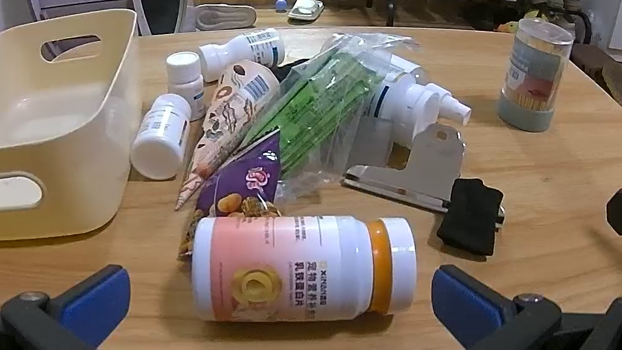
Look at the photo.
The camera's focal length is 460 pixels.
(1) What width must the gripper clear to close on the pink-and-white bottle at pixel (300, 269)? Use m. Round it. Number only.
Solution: 0.04
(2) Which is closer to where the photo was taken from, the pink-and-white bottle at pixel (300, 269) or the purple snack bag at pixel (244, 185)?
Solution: pink-and-white bottle
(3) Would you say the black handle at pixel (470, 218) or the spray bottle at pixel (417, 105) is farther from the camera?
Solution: spray bottle
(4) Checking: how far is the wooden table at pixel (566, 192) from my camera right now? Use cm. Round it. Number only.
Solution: 28
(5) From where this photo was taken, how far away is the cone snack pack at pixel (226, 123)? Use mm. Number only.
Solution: 296
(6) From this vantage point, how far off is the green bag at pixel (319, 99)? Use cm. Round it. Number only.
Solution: 27
